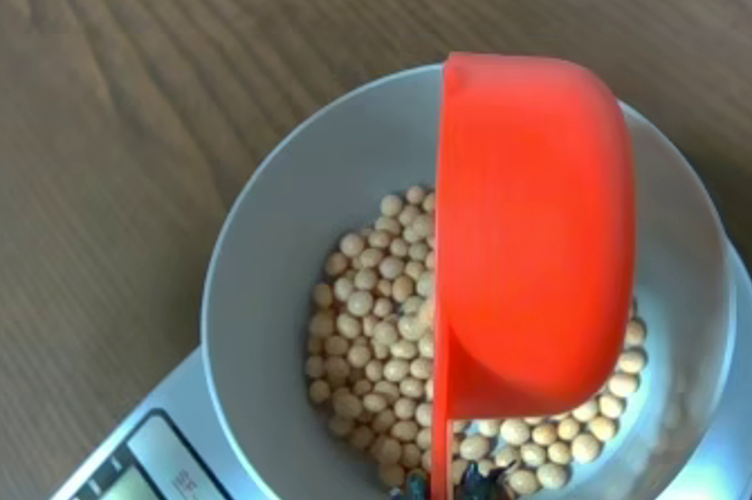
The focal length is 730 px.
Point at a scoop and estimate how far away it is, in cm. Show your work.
Position in the image: (537, 171)
Edge pixels: (436, 289), (631, 293)
Span in the image = √((631 - 436)² + (293 - 289)²) = 195 px
True span ≈ 2.7 cm
Distance = focal length × true span / span in the image = 730 × 2.7 / 195 = 10.1 cm
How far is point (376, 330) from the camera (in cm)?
19.7
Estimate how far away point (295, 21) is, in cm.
29.8
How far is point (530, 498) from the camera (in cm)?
18.0
